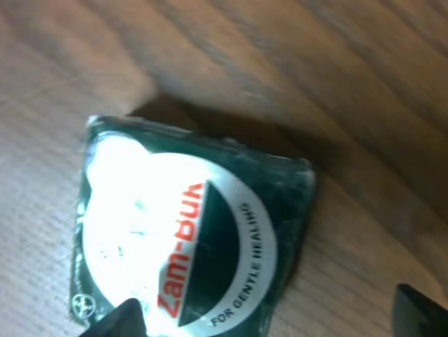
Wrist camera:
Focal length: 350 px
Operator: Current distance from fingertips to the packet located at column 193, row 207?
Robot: 3.6 cm in a straight line.
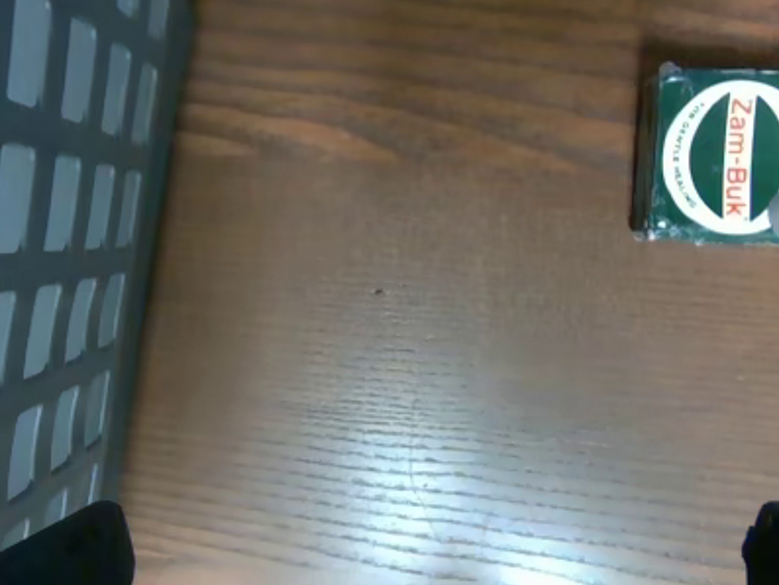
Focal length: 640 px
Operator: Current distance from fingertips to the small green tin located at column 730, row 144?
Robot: 20.2 cm in a straight line.
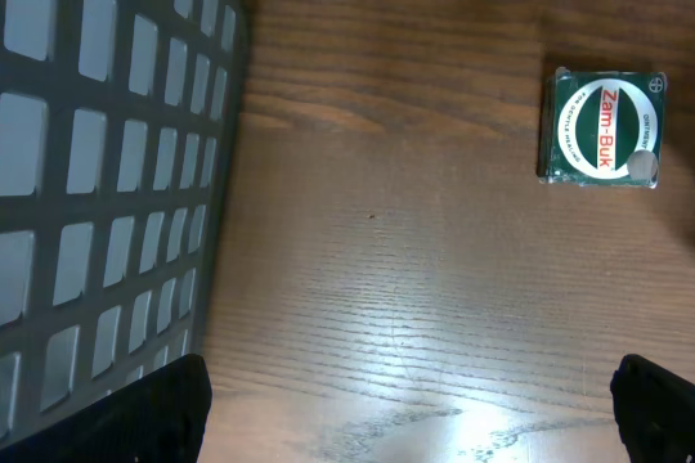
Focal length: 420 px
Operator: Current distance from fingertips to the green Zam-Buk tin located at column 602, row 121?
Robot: 20.1 cm in a straight line.
